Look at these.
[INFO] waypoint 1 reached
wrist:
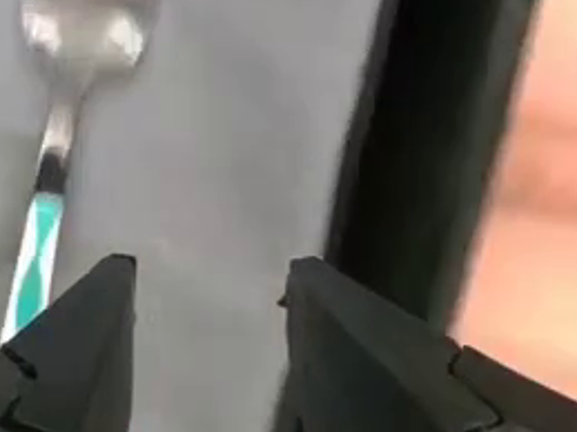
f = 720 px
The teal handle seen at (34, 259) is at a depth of 151 millimetres.
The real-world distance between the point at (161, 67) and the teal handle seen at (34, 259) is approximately 50 millimetres.
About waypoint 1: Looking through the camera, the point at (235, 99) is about 159 millimetres away.
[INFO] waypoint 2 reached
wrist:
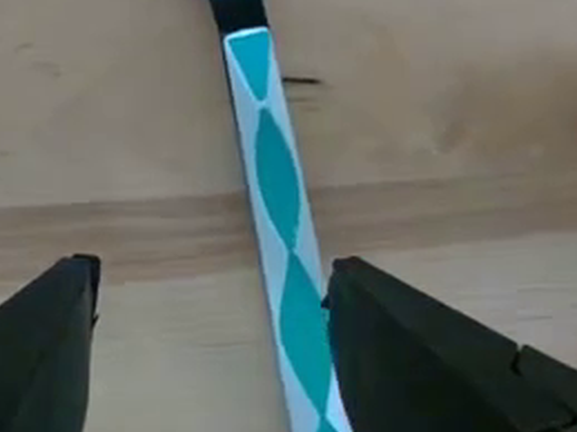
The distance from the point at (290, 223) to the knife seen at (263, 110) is 19 millimetres.
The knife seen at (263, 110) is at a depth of 103 millimetres.
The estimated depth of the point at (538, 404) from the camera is 71 millimetres.
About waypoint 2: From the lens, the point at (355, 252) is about 129 millimetres away.
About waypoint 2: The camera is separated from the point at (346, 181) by 121 millimetres.
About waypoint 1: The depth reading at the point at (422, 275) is 163 millimetres.
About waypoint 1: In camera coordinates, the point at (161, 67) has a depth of 156 millimetres.
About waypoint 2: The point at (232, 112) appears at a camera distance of 106 millimetres.
